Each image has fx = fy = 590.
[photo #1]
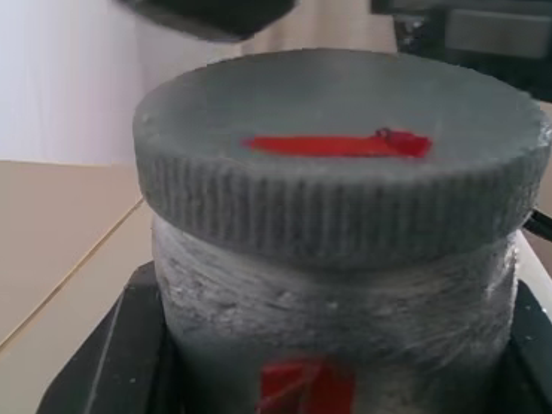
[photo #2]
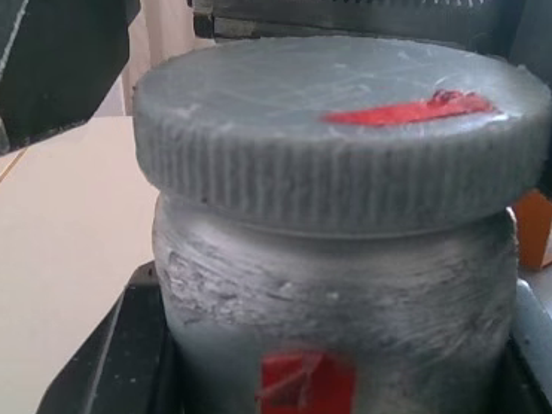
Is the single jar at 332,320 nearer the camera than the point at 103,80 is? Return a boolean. true
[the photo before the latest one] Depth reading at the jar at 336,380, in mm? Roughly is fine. 60
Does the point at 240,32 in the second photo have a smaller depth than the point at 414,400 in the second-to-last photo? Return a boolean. false
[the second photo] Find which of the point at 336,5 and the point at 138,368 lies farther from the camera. point at 336,5
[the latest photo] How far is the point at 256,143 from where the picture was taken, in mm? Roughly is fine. 53
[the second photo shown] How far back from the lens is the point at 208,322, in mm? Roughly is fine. 62
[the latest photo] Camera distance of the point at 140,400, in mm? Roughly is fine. 59
